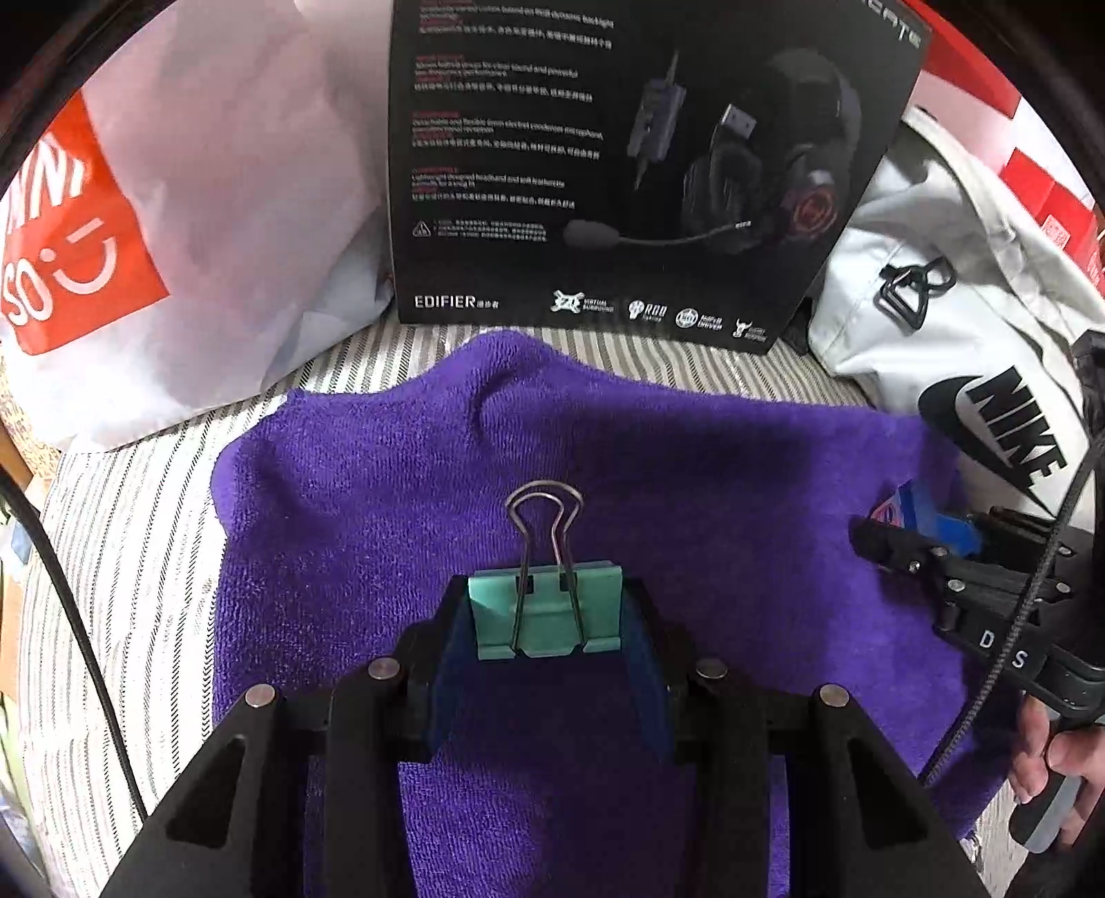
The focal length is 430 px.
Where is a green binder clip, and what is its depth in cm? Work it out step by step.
Position in the image: (558, 609)
Edge pixels: (477, 571), (615, 565)
Apparent size = sqrt((615 - 477)**2 + (571 - 565)**2) = 138 px
Real size ~ 3.9 cm
Depth = focal length * real size / apparent size = 430 * 3.9 / 138 = 12.2 cm
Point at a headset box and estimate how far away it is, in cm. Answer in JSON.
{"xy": [639, 166], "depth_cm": 12.3}
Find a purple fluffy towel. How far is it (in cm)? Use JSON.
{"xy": [351, 506], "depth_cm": 11.8}
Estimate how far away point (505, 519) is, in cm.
13.6
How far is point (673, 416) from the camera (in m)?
0.136
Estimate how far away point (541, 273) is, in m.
0.164
